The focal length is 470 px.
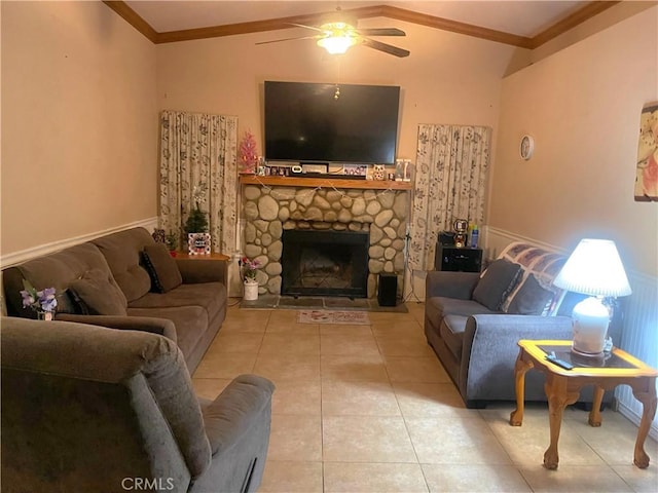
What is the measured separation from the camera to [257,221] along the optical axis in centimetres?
558

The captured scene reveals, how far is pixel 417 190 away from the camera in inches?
222

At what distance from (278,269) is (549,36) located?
3932 millimetres

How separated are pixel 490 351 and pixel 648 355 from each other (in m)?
0.94

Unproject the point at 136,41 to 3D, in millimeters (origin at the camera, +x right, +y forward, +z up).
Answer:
(-1929, 4727, 2052)

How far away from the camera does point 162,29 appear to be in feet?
16.8

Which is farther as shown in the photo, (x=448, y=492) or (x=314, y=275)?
(x=314, y=275)

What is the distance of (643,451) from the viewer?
2.51 m

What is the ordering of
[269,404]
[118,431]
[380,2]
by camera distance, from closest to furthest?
1. [118,431]
2. [269,404]
3. [380,2]

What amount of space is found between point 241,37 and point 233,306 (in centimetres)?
306

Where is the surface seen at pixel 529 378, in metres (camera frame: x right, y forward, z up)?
(1.30, 3.05, -0.85)

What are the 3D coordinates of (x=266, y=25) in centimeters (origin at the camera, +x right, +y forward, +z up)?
(-70, 532, 249)

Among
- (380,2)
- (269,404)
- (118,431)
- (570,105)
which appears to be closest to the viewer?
(118,431)

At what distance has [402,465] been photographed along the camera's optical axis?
2.45 meters

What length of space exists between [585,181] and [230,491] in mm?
3375

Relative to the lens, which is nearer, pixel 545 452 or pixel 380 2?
pixel 545 452

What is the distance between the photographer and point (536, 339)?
2924 millimetres

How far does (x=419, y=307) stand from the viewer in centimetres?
557

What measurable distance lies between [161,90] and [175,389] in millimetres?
4924

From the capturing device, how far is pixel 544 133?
442 centimetres

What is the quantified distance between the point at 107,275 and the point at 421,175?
3706 mm

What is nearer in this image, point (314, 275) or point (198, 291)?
point (198, 291)

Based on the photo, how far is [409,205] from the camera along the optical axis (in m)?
5.71
